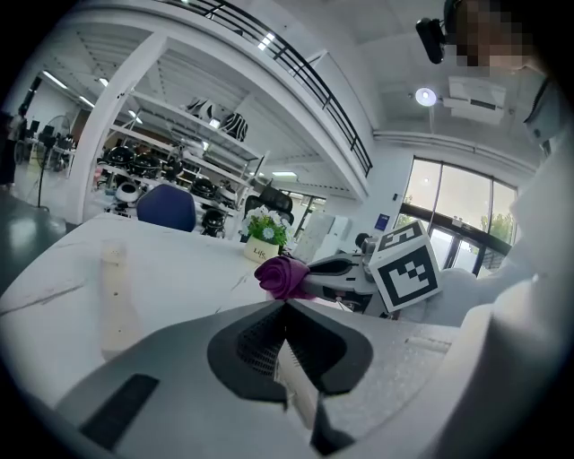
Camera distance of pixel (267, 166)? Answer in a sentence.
It's about 4.30 metres away.
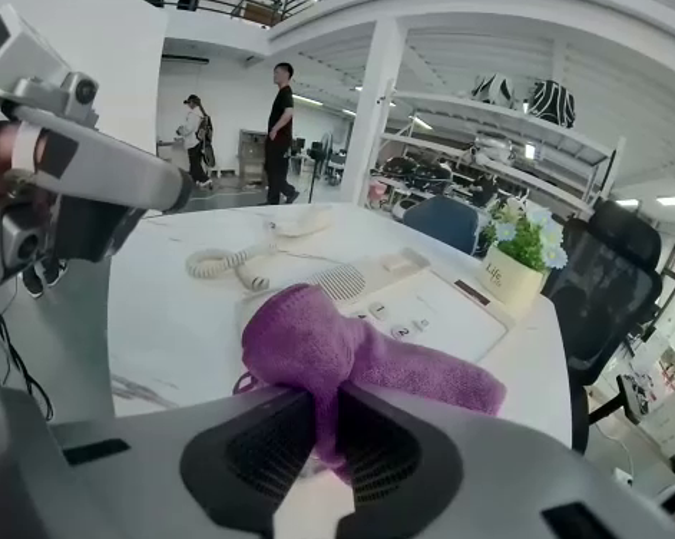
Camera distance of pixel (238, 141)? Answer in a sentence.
It's about 4.08 metres away.
